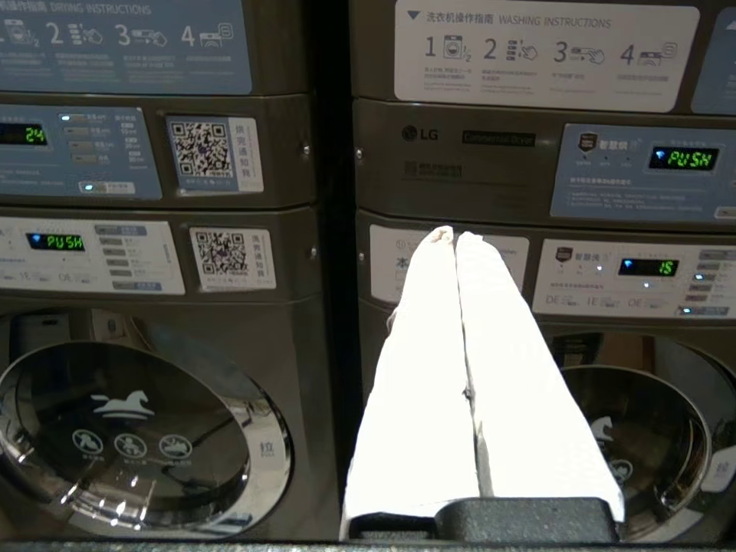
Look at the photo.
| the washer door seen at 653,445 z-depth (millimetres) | 744 |
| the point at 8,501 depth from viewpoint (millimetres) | 1003 |
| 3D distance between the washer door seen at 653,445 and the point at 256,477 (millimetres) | 648 |
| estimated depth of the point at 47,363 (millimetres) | 793 |
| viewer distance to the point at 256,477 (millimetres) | 866 |
